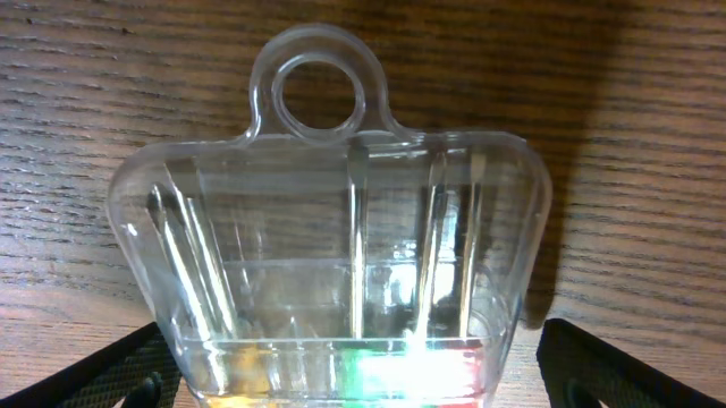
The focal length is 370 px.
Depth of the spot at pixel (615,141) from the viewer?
Somewhere near 0.07 meters.
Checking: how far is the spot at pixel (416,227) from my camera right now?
0.08 meters, roughly.
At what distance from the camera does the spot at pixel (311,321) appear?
Estimated at 0.09 meters.
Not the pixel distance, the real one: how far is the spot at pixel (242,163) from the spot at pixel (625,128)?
Roughly 0.08 meters.
